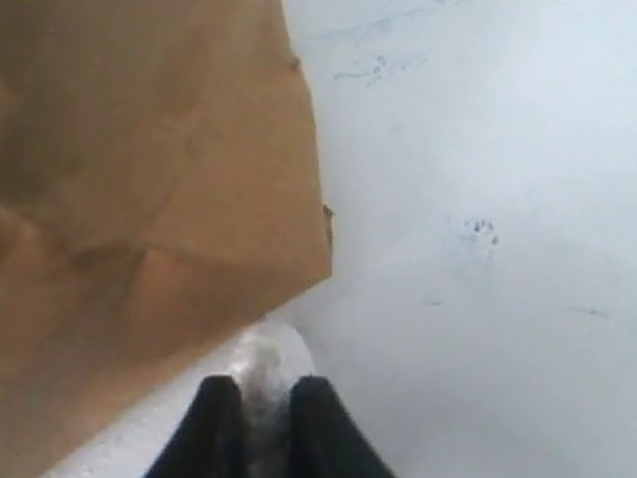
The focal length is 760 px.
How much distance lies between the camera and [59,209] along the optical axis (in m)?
0.08

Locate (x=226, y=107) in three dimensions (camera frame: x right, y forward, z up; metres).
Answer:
(-0.013, 0.106, 0.019)

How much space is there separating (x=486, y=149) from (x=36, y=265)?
4.47 inches

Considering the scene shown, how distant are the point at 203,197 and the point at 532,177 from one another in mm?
88

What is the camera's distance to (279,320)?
0.478ft

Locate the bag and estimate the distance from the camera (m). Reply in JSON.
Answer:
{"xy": [27, 143], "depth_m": 0.072}

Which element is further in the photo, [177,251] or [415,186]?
[415,186]

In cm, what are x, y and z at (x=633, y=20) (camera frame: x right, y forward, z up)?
(7.5, 19.0, 5.2)

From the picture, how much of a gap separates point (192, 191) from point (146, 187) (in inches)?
0.40

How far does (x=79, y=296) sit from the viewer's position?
3.46 inches

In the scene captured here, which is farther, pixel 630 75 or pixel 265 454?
pixel 630 75

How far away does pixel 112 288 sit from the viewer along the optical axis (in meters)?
0.09

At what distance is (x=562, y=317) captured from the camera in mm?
149

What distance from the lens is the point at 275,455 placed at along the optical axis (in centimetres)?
9.8

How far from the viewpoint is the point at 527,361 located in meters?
0.14

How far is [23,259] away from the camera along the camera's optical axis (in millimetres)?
77

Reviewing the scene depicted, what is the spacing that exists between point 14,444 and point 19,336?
28 millimetres
